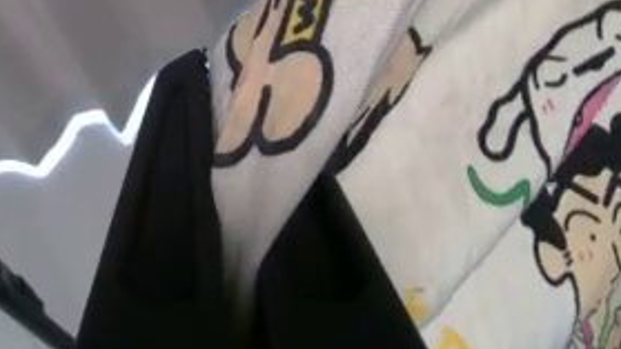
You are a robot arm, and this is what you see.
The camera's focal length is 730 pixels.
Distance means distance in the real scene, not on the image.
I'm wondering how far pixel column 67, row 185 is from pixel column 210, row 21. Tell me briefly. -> Estimated: 50 cm.
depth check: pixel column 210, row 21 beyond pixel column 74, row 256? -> yes
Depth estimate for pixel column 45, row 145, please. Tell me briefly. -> Its depth is about 138 cm.
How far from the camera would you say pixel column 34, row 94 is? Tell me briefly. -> The depth is 142 cm.
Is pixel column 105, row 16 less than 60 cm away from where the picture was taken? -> no
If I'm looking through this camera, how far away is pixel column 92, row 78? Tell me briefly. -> Around 145 cm.
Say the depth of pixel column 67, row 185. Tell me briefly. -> That's 133 cm.
